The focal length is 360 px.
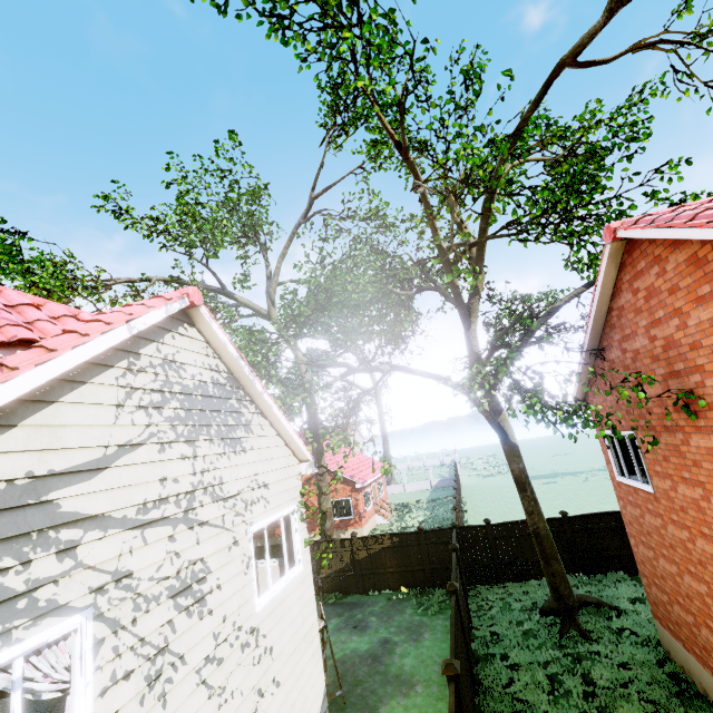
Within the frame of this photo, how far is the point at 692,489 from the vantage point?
6773mm

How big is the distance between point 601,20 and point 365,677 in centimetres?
1747

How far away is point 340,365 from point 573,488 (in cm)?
2825

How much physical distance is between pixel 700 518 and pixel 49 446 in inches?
407

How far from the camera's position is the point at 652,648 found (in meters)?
9.61

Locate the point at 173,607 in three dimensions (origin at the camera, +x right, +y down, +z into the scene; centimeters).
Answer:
(-241, 330, 469)

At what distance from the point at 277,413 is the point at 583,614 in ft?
39.8

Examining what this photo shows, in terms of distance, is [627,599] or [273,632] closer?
[273,632]

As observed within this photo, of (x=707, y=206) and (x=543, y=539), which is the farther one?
(x=543, y=539)

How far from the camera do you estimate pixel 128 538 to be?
14.1 ft

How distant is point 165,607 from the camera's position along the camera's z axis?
15.0 ft

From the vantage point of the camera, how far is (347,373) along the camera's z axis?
37.0ft

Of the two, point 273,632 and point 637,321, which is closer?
point 273,632

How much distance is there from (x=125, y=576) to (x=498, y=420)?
1131 cm

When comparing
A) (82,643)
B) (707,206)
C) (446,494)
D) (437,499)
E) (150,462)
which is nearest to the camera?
(82,643)

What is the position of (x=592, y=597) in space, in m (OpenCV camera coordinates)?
(7.72, 7.90, 11.68)

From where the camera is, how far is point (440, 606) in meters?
13.8

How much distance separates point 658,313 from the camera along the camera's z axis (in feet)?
21.7

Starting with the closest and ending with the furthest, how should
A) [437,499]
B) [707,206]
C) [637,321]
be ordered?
[707,206]
[637,321]
[437,499]

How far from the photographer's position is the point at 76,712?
3441 mm

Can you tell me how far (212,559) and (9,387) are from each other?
150 inches

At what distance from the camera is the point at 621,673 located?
29.3 feet

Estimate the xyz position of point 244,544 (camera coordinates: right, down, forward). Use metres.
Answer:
(-2.00, 3.35, 6.37)
